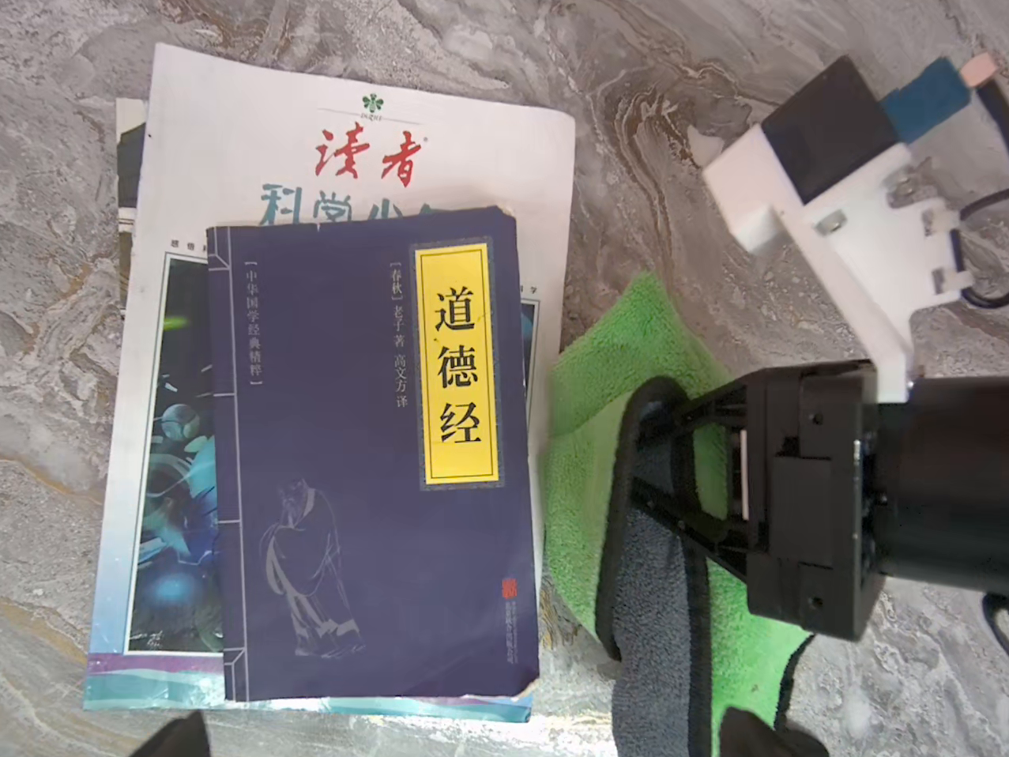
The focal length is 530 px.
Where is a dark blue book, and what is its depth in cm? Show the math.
Position in the image: (377, 583)
Endpoints: (216, 467), (527, 450)
Size in the image = √((527 − 216)² + (467 − 450)²) = 311 px
True size ≈ 13.2 cm
Distance = focal length × true size ÷ size in the image = 530 × 13.2 ÷ 311 = 22.5 cm
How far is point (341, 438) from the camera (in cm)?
22.2
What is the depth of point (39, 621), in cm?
23.2
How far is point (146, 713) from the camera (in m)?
0.237
